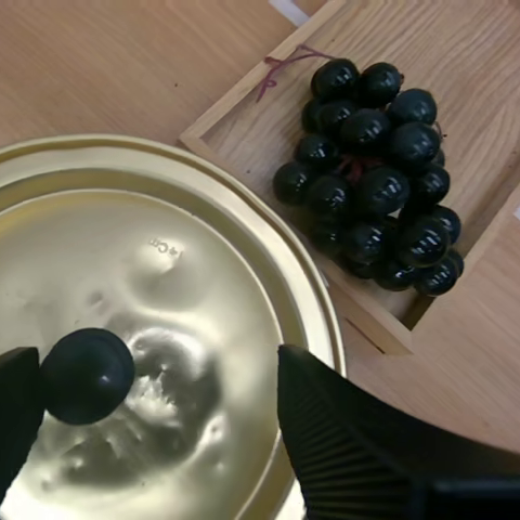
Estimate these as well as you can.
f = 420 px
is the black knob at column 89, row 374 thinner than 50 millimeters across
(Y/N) Y
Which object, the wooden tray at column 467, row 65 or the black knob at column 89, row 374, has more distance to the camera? the wooden tray
